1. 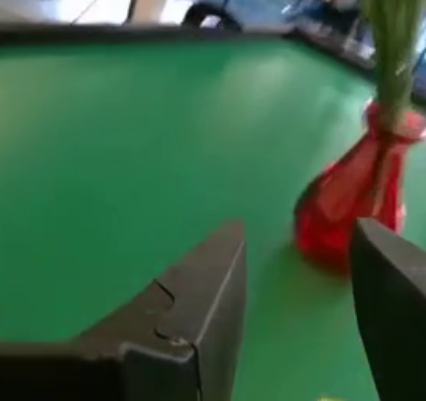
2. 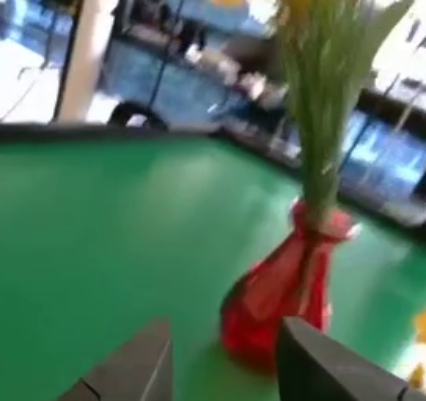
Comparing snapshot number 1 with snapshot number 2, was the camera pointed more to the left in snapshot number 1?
yes
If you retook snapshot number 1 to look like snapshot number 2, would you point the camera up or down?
up
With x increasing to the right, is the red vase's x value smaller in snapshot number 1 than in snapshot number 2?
no
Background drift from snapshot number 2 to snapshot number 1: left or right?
right
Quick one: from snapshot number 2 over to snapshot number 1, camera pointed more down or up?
down
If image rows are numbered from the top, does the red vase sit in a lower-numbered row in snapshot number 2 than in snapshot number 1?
no
